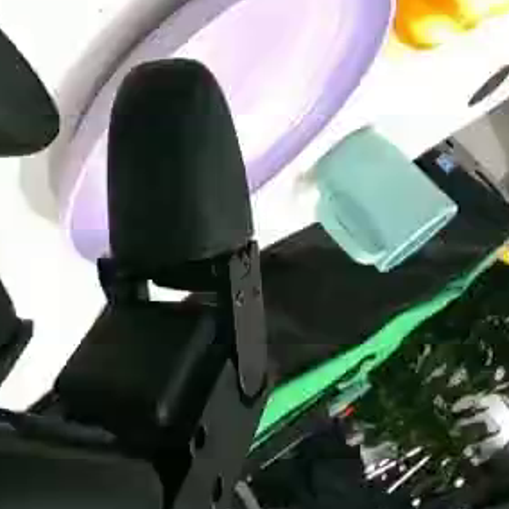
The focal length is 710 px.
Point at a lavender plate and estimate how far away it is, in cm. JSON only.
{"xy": [282, 36], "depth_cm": 34.3}
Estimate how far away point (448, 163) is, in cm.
121.2
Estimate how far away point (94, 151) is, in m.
0.273
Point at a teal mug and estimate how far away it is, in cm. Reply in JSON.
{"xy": [384, 199], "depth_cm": 52.7}
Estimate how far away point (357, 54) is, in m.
0.371
